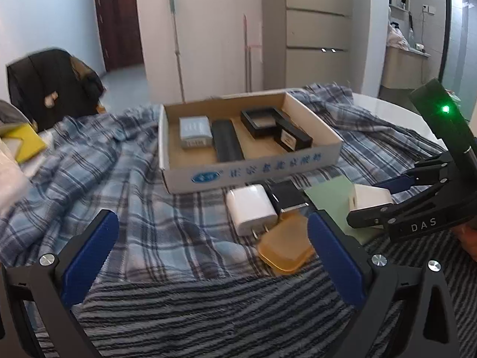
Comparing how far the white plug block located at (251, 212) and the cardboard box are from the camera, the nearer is the white plug block.
